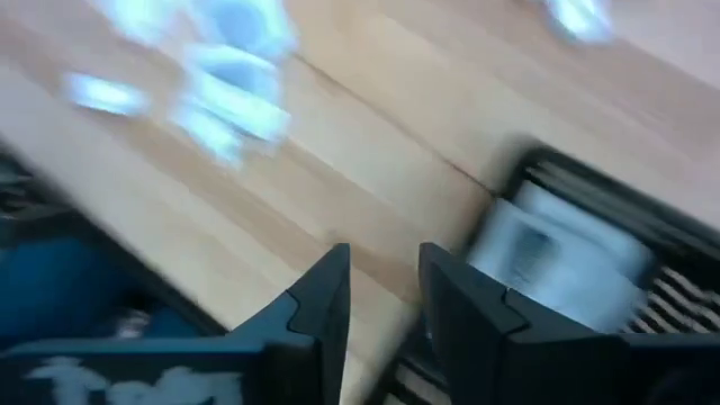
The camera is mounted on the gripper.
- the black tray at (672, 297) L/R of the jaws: right
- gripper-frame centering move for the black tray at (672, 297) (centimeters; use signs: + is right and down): (14.0, 4.9)
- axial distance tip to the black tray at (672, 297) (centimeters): 5.3
